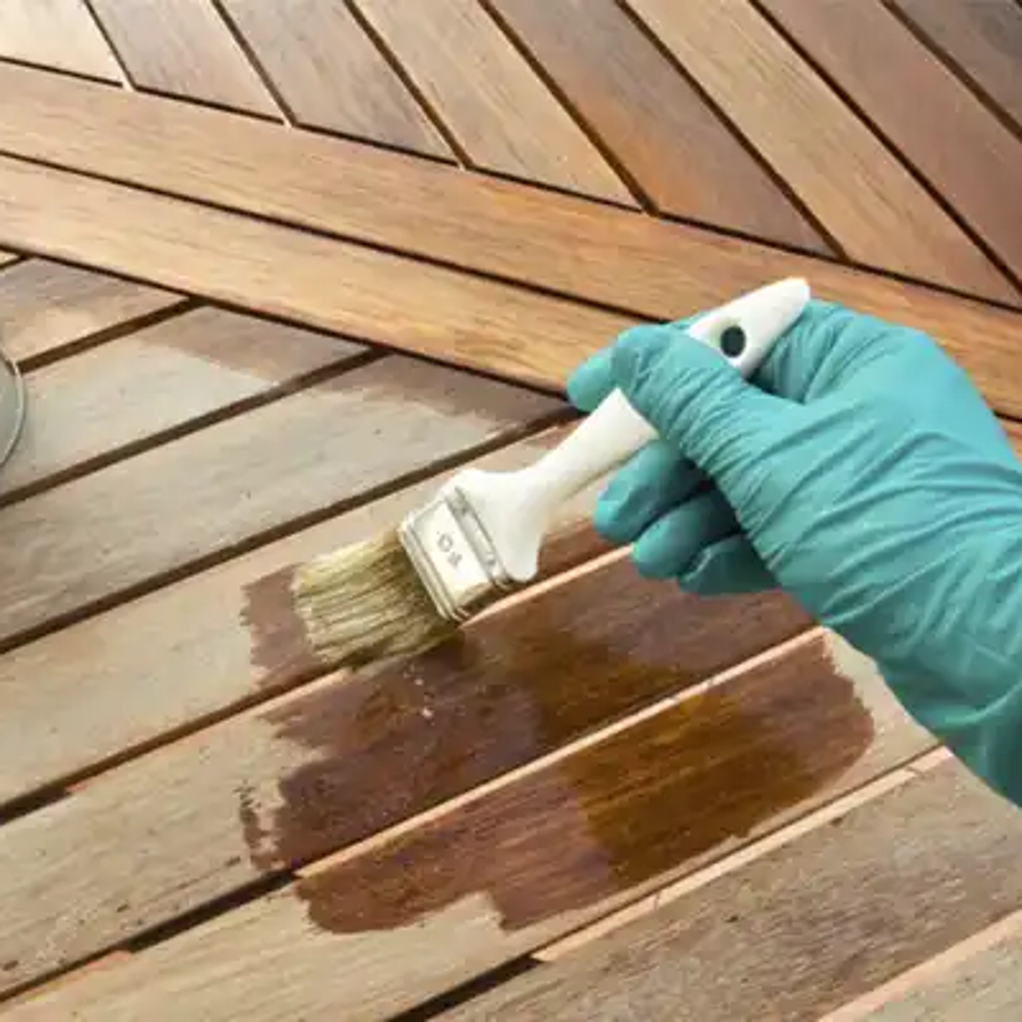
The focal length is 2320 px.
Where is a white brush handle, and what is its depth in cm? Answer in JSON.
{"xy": [617, 430], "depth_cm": 65.1}
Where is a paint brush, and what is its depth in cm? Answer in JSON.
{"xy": [496, 514], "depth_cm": 66.1}
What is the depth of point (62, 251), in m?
0.82
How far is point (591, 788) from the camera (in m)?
0.70
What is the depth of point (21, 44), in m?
0.89
